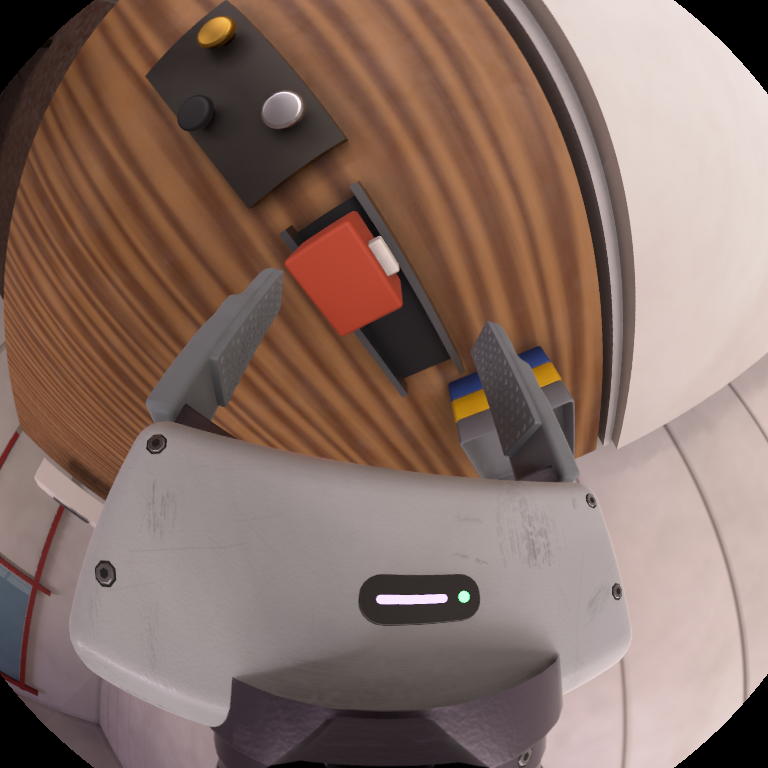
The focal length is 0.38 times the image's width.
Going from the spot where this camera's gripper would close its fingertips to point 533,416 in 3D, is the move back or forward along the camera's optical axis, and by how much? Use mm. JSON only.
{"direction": "back", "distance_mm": 47}

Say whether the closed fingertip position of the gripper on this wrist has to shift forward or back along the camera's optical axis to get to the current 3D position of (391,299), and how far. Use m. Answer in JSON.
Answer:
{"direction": "forward", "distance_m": 0.072}

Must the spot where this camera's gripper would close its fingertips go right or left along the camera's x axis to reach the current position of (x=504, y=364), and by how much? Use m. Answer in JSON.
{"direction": "right", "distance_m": 0.053}

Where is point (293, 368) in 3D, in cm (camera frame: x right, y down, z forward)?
(-12.1, -2.1, 37.4)

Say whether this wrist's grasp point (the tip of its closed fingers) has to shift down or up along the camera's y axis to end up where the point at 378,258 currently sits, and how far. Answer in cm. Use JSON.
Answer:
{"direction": "up", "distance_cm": 5.6}

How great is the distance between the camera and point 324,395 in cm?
40.8

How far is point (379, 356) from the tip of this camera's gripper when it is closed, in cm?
18.4

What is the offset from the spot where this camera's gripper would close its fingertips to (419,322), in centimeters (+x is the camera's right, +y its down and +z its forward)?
(4.0, -3.3, 17.8)

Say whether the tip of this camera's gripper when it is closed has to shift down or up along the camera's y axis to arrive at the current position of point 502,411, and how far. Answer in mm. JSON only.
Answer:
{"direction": "down", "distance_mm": 48}

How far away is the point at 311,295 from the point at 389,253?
6.7cm

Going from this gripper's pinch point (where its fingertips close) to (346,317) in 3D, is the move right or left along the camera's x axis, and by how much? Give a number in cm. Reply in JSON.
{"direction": "left", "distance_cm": 3.0}

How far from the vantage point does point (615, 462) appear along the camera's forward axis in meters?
0.548

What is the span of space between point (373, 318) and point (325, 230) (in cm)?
8.0

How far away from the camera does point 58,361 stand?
0.355m

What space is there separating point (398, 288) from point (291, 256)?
0.089m

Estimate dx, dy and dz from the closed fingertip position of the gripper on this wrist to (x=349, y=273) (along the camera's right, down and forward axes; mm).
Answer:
(-25, -44, 58)

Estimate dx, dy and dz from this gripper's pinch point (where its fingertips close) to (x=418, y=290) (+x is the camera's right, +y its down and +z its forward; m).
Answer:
(0.033, -0.055, 0.129)

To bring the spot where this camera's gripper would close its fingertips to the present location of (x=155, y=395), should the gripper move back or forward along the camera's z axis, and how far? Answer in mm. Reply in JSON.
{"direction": "back", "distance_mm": 84}

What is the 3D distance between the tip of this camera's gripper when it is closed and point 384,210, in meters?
0.163

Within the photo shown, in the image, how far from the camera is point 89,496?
68.1 centimetres
